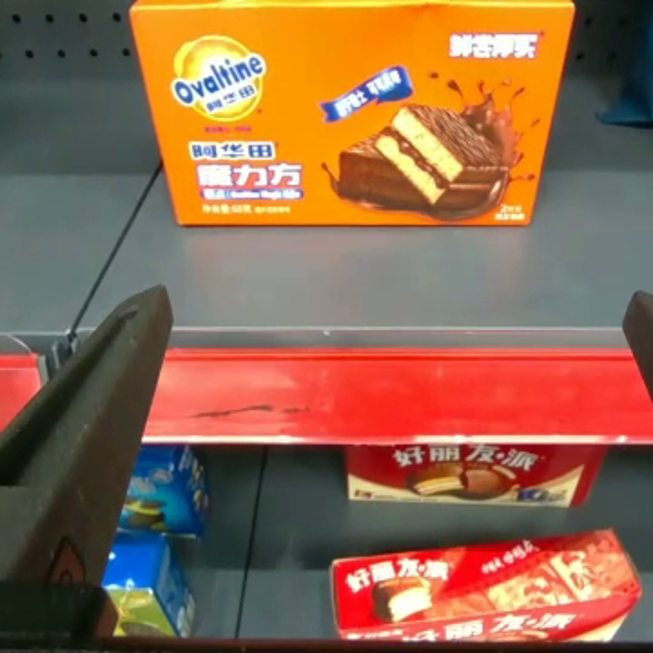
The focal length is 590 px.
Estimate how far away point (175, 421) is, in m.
0.250
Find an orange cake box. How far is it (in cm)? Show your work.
Location: (354, 109)
Opposite edges: (151, 112), (554, 112)
Span in the image = 554 - 151 = 403 px
Real span ≈ 18.5 cm
Depth = focal length * real span / span in the image = 590 * 18.5 / 403 = 27.1 cm
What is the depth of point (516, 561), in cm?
49.2
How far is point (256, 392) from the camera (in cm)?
24.4
